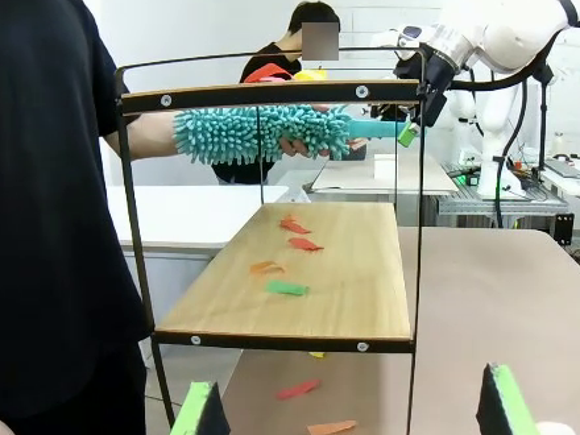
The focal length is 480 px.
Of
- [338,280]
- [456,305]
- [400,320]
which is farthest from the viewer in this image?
[456,305]

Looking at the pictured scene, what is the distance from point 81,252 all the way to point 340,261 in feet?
1.120

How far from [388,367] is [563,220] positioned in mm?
1729

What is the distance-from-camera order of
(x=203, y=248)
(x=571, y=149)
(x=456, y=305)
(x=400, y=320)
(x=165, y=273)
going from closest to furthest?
(x=400, y=320)
(x=456, y=305)
(x=203, y=248)
(x=165, y=273)
(x=571, y=149)

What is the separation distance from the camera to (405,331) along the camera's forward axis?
0.335 m

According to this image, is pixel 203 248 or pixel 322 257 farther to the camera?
pixel 203 248

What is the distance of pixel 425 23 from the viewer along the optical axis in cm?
316.0

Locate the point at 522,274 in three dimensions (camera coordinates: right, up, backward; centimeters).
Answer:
(42.8, -10.3, -80.3)

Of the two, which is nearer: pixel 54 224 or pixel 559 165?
pixel 54 224

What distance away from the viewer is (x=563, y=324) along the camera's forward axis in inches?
24.41

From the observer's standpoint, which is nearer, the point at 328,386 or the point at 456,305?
the point at 328,386

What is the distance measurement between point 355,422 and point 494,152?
1.742 meters

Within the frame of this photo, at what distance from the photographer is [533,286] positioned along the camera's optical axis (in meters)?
0.756

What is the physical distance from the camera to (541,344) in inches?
22.73

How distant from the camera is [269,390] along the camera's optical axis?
0.532 m

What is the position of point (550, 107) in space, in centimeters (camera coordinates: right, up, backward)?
(192.8, 84.7, -313.6)

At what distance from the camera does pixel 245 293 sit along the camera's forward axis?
0.413m

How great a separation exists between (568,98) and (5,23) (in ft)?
11.910

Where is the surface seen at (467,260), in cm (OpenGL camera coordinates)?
(34.6, -8.2, -88.6)

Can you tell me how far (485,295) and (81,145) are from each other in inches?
25.82

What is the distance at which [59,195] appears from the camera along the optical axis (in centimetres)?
54.2

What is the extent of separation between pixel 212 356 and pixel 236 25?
2375 mm

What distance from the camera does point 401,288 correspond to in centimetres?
41.1
